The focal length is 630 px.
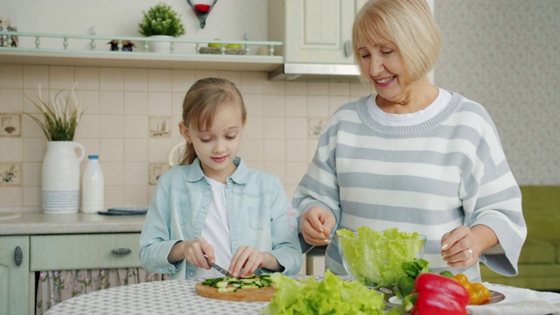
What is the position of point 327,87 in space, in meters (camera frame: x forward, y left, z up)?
(3.07, -0.23, 0.34)

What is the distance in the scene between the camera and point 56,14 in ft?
9.25

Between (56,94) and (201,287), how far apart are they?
189 centimetres

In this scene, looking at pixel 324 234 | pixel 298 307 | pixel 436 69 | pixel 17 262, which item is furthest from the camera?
pixel 436 69

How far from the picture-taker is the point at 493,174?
1360mm

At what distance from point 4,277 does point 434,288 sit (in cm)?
189

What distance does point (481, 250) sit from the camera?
122cm

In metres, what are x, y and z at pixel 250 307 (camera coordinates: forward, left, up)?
(1.10, 0.05, -0.26)

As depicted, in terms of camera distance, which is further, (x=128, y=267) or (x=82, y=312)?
(x=128, y=267)

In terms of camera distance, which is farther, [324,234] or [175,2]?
[175,2]

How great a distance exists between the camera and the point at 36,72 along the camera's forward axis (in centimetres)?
279

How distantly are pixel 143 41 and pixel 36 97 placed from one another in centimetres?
53

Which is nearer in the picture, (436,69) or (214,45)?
(214,45)

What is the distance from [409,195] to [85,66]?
6.27 ft

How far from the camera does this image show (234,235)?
5.13ft

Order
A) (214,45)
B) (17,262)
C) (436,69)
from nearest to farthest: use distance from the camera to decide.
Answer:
(17,262) → (214,45) → (436,69)

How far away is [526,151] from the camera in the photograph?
4887mm

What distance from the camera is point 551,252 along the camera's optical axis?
4.04 meters

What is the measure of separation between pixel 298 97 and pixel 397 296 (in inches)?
81.7

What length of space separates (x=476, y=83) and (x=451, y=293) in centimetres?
419

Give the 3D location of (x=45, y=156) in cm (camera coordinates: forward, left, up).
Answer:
(271, 101, 1)

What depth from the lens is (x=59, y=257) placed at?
2.34 meters

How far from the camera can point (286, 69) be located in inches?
106
